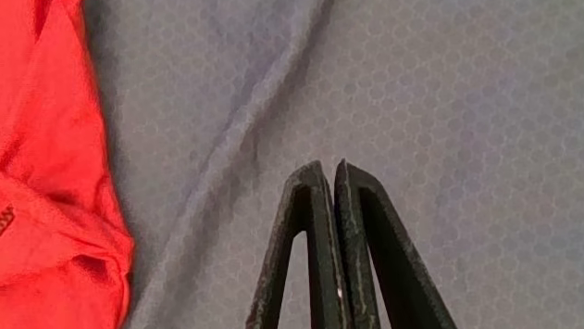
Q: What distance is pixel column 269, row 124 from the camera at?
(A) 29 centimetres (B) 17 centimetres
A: A
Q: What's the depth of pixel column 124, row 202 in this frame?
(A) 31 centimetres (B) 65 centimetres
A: A
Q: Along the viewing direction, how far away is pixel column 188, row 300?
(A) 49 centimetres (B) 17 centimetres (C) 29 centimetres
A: C
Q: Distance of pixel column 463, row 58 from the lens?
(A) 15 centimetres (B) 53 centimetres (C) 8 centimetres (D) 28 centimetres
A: D
